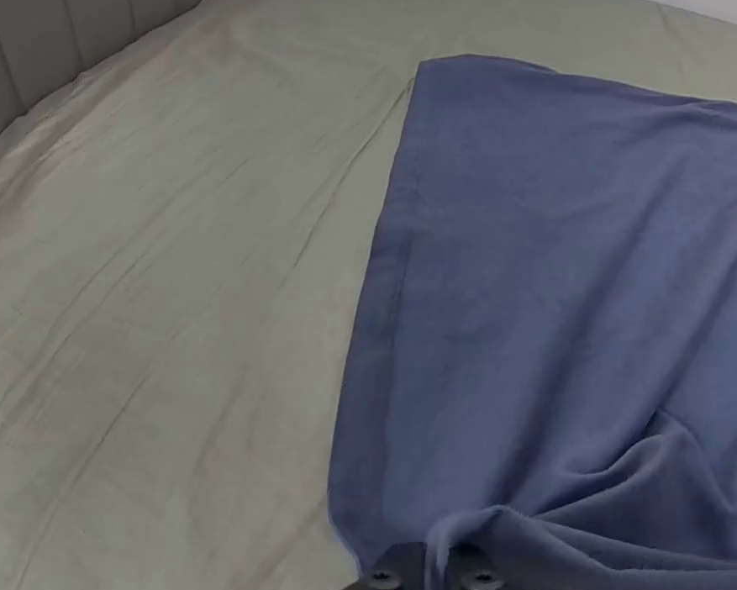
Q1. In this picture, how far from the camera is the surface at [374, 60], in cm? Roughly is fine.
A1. It's about 46cm away.

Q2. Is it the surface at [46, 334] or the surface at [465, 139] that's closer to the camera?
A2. The surface at [46, 334] is in front.

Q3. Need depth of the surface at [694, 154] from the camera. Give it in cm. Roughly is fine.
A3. It's roughly 31cm from the lens.

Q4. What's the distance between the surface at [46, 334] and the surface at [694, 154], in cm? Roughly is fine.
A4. Roughly 46cm.

